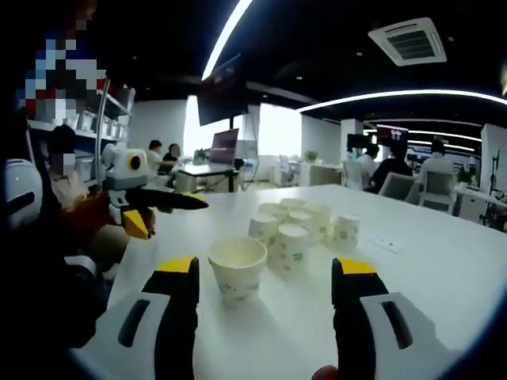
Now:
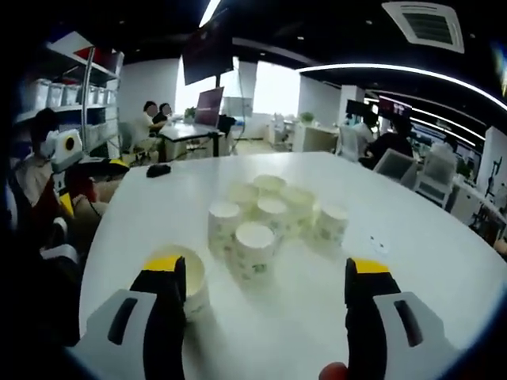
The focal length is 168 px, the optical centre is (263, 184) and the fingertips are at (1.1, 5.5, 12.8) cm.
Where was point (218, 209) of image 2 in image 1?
[257, 218]
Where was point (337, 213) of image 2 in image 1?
[351, 216]
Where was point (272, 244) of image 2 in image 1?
[305, 237]
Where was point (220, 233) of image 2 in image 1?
[261, 236]
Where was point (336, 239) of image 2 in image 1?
[352, 238]
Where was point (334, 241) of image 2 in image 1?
[351, 240]
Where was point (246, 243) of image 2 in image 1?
[288, 234]
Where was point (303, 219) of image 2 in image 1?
[323, 227]
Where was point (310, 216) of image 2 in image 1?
[328, 227]
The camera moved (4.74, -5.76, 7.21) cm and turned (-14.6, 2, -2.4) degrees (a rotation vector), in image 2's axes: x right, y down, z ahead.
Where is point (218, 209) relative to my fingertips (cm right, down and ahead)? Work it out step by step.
Same point in image 1: (257, 218)
Lens distortion: small
With the camera's turn undone = (257, 218) rotated by (14.6, -2, 2.4) degrees = (251, 174)
Disparity in y = 174 - 209 = -35 px
Pixels from centre = 174 - 184 = -10 px
Depth = (focal length * move down - pixels from centre * move ahead) / disparity = (168 * (-5.76) - (-10) * 7.21) / (-35) = (-967.68 - (-72.1)) / (-35) = -895.58 / (-35) = 25.6 cm
Right of the camera ~ -7.2 cm
Down from the camera ~ 4.0 cm
Offset = (right, down, depth) - fingertips = (-7.2, 4.0, 25.6) - (1.1, 5.5, 12.8) = (-8.3, -1.5, 12.8) cm
Is that point where the fingertips would close? no
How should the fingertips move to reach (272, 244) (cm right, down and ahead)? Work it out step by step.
Same point in image 1: (305, 237)
Lens distortion: small
With the camera's turn undone = (305, 237) rotated by (14.6, -2, 2.4) degrees = (296, 194)
Disparity in y = 194 - 244 = -50 px
Pixels from centre = 194 - 184 = 10 px
Depth = (focal length * move down - pixels from centre * move ahead) / disparity = (168 * (-5.76) - 10 * 7.21) / (-50) = (-967.68 - 72.1) / (-50) = -1039.78 / (-50) = 20.8 cm
Right of the camera ~ 1.1 cm
Down from the camera ~ 7.8 cm
Offset = (right, down, depth) - fingertips = (1.1, 7.8, 20.8) - (1.1, 5.5, 12.8) = (0.0, 2.3, 8.0) cm
Is that point where the fingertips would close? no
